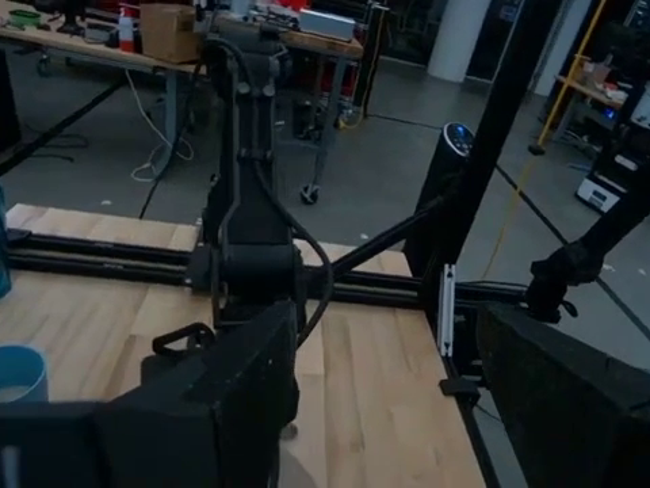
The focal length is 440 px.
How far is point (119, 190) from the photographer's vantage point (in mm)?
2684

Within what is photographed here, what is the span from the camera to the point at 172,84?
287.9cm

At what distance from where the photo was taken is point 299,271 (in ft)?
1.362

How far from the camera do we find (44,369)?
1.477 feet

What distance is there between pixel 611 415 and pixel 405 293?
773mm

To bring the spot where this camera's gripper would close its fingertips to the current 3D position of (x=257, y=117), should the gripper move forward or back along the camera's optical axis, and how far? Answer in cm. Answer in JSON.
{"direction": "forward", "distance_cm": 31.5}

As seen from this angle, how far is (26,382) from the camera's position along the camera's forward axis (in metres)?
0.476

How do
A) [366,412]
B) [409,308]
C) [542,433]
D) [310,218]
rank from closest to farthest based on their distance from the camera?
[542,433]
[366,412]
[409,308]
[310,218]

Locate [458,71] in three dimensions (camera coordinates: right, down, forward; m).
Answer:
(1.817, -2.348, 5.850)

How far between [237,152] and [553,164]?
5.188 meters

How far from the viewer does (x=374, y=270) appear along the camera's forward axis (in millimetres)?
878

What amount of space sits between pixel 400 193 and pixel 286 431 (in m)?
2.985

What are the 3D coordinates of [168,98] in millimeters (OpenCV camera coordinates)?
(-1017, -953, 2943)

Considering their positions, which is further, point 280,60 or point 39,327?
point 39,327

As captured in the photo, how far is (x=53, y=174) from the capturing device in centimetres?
269.2

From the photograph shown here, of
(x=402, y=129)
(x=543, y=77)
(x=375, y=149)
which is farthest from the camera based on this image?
(x=543, y=77)

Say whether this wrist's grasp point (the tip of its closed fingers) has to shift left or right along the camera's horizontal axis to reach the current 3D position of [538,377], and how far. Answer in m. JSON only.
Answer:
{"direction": "right", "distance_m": 0.021}

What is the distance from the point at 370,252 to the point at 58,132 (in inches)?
126.23

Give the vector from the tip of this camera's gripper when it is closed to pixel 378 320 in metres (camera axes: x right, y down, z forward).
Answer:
(0.077, 0.113, 0.652)

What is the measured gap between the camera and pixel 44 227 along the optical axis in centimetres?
80.6

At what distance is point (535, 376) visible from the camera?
77mm

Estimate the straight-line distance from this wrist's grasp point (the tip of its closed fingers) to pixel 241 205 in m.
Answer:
0.309

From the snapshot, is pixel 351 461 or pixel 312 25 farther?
pixel 312 25

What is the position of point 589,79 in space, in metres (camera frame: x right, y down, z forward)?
(3.236, -2.015, 5.126)

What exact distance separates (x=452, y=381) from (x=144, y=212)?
7.203 ft

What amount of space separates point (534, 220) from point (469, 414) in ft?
10.590

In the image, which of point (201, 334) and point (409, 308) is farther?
point (409, 308)
